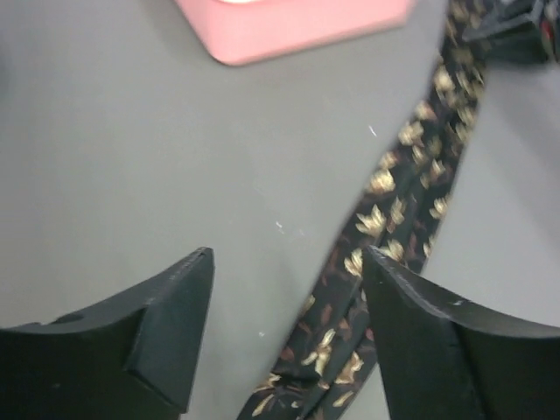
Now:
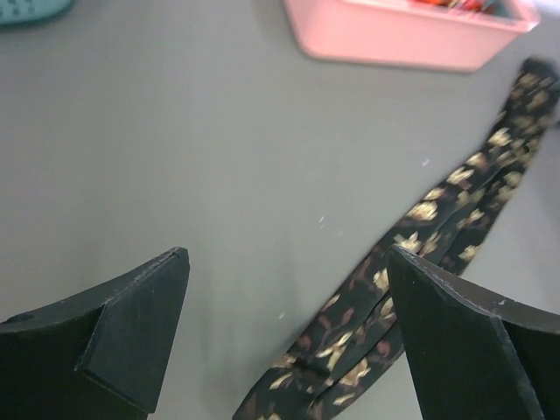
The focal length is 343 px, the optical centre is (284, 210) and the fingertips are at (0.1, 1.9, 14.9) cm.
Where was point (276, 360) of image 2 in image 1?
[259, 384]
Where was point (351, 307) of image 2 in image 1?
[328, 304]
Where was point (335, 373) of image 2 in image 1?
[327, 375]
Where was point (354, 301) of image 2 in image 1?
[331, 297]
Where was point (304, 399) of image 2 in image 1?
[291, 415]
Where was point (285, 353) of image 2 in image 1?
[270, 373]
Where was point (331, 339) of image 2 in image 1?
[314, 343]
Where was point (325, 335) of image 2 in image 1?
[308, 341]
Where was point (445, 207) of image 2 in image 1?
[403, 173]
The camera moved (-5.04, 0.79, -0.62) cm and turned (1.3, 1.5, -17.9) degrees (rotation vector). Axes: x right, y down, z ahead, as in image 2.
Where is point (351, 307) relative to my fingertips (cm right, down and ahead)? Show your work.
Same point in image 1: (328, 304)
Lens distortion: small
Without the rotation = (328, 304) rotated by (-1.3, -1.5, 17.9) degrees = (287, 320)
Disparity in x = 287 − 351 = -64 px
Pixels from centre = 287 − 284 = 3 px
Depth = (focal length × move right − pixels from centre × move ahead) ÷ disparity = (343 × (-5.04) − 3 × (-0.62)) ÷ (-64) = (-1728.72 − (-1.86)) ÷ (-64) = -1726.86 ÷ (-64) = 27.0 cm
Right of the camera = (x − centre x) × depth ÷ focal length = (351 − 284) × 27.0 ÷ 343 = 5.3 cm
Down from the camera = (y − centre y) × depth ÷ focal length = (307 − 210) × 27.0 ÷ 343 = 7.6 cm
Offset = (right, down, depth) − fingertips = (5.3, 7.6, 27.0) − (0.1, 1.9, 14.9) = (5.2, 5.7, 12.1) cm
Is that point where the fingertips would close? no
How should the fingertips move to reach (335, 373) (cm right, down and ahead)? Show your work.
Same point in image 1: (327, 375)
Lens distortion: small
Without the rotation = (327, 375) rotated by (-1.3, -1.5, 17.9) degrees = (264, 388)
Disparity in x = 264 − 335 = -71 px
Pixels from centre = 264 − 284 = -20 px
Depth = (focal length × move right − pixels from centre × move ahead) ÷ disparity = (343 × (-5.04) − (-20) × (-0.62)) ÷ (-71) = (-1728.72 − 12.4) ÷ (-71) = -1741.12 ÷ (-71) = 24.5 cm
Right of the camera = (x − centre x) × depth ÷ focal length = (335 − 284) × 24.5 ÷ 343 = 3.6 cm
Down from the camera = (y − centre y) × depth ÷ focal length = (373 − 210) × 24.5 ÷ 343 = 11.6 cm
Offset = (right, down, depth) − fingertips = (3.6, 11.6, 24.5) − (0.1, 1.9, 14.9) = (3.5, 9.7, 9.6) cm
Is that point where the fingertips would close? no
